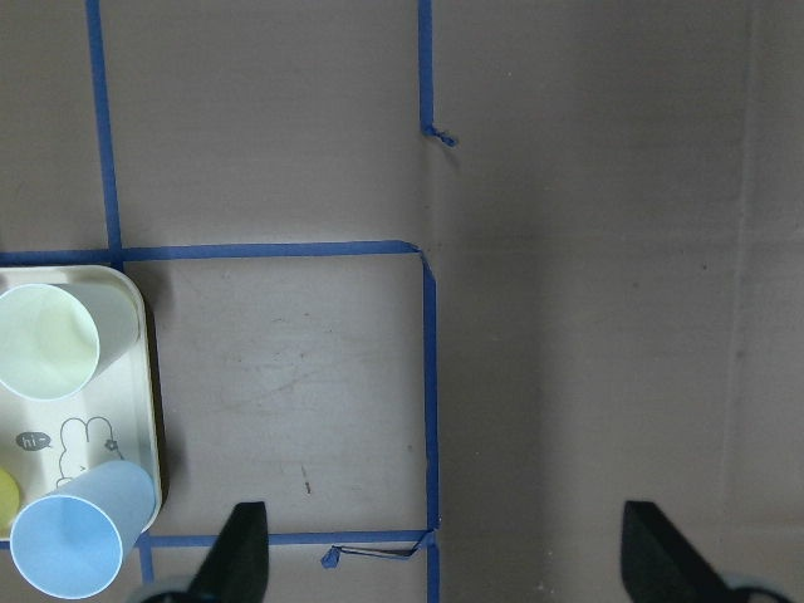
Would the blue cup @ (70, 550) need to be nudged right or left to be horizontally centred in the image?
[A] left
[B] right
B
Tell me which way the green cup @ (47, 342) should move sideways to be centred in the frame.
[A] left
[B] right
B
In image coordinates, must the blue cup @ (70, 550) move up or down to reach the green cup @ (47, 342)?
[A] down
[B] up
B
